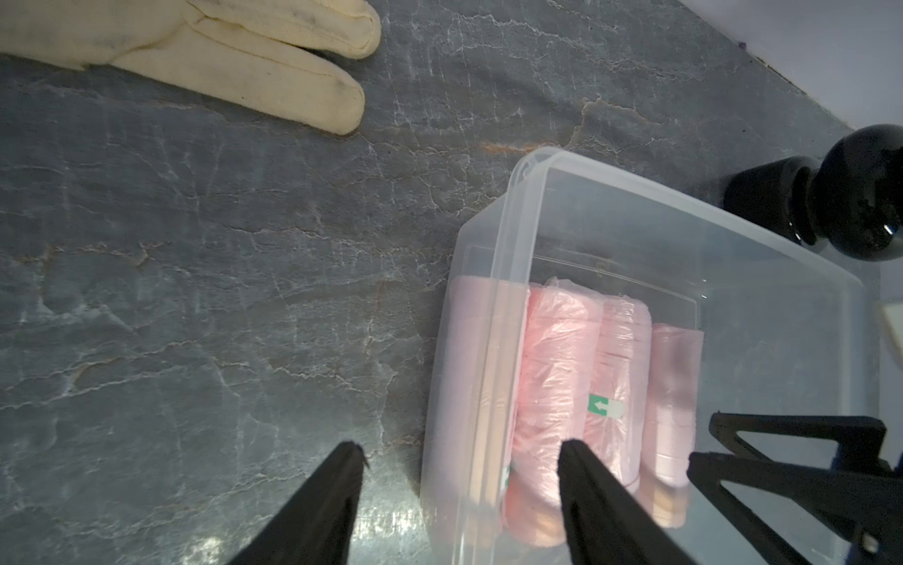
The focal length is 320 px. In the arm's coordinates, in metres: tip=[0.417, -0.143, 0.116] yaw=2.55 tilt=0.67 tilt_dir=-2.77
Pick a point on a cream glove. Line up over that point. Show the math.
Cream glove: pixel (234, 54)
Where the gripper would land: (383, 381)
Error right in the image ≈ -0.076 m
Error up in the image ≈ 0.155 m
Image right, in the arm's axes = (cos(yaw), sin(yaw)) = (cos(2.55), sin(2.55)) = (-0.830, 0.558)
Image up, in the arm's axes = (-sin(yaw), cos(yaw)) = (-0.558, -0.830)
Move = error right × image right + error up × image up = -0.076 × (-0.830, 0.558) + 0.155 × (-0.558, -0.830) = (-0.023, -0.171) m
Target = tip + move = (0.417, -0.143) + (-0.023, -0.171) = (0.394, -0.314) m
Distance to move = √((-0.023)² + (-0.171)²) = 0.173 m
Lined up before moving (within 0.02 m)? 0.173 ≥ 0.02, so no
